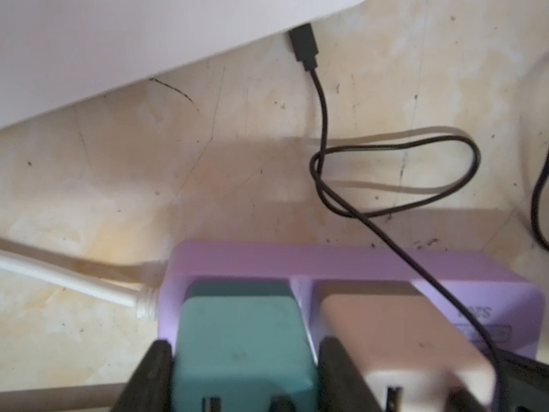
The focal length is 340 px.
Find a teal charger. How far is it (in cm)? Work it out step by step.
Location: (242, 348)
Edge pixels: (173, 367), (315, 367)
Size in pixels = 315 − 173 = 142 px
Real size ≈ 3.7 cm
Depth = focal length × real size / size in pixels = 340 × 3.7 / 142 = 8.9 cm
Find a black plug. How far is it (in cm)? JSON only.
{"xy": [302, 35], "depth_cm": 13.7}
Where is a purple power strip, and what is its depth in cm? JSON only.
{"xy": [504, 300], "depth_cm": 13.5}
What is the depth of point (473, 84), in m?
0.15
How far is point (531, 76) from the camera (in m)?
0.15
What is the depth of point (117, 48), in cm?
12.9
